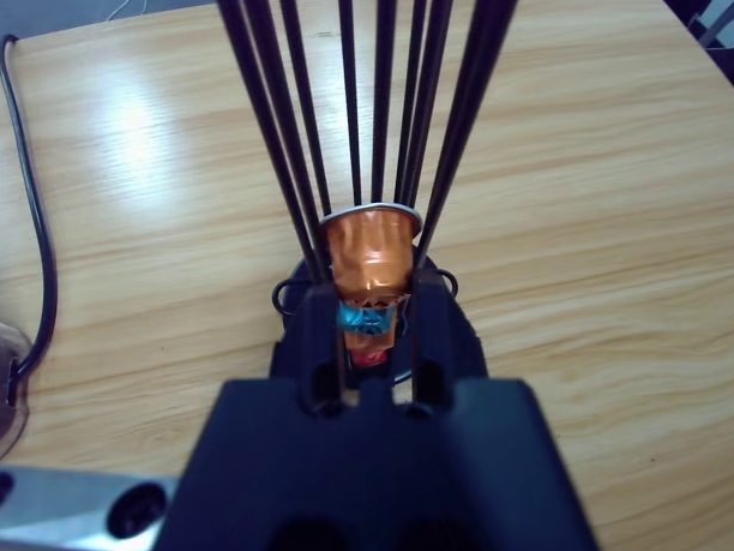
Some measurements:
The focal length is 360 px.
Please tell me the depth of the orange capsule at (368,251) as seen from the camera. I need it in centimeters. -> 10.1 cm from the camera.
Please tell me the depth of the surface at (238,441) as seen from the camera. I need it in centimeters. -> 4.8 cm from the camera.
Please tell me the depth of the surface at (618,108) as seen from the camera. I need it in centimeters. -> 31.7 cm from the camera.
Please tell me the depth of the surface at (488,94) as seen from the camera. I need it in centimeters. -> 32.2 cm from the camera.
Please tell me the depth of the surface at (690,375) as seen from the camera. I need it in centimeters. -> 22.0 cm from the camera.
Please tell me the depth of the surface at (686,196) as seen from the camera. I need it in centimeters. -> 27.8 cm from the camera.
